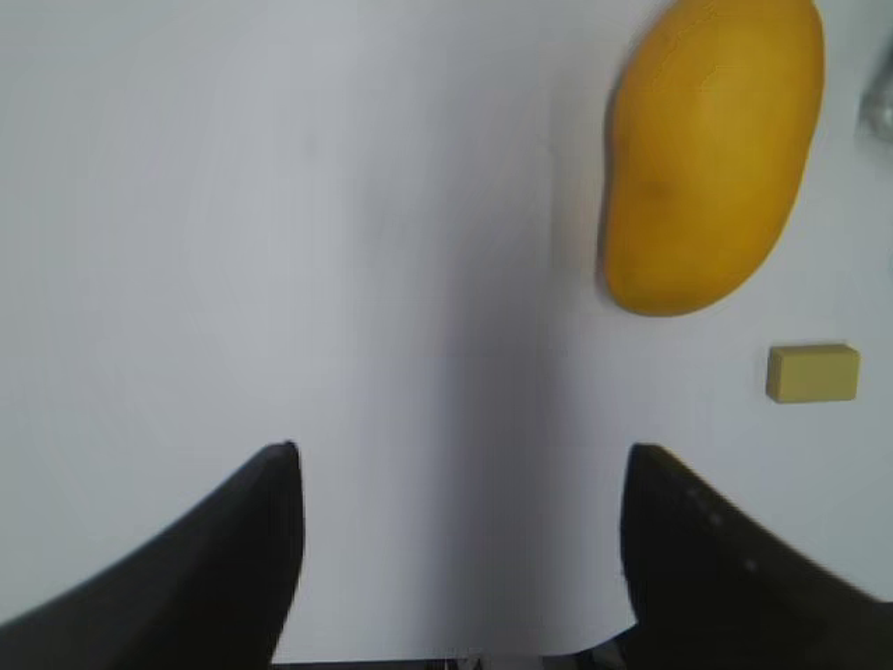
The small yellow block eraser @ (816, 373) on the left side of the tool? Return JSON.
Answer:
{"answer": false}
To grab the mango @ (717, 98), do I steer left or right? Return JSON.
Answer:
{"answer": "right"}
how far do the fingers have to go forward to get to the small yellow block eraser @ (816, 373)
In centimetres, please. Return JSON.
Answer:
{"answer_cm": 15.1}
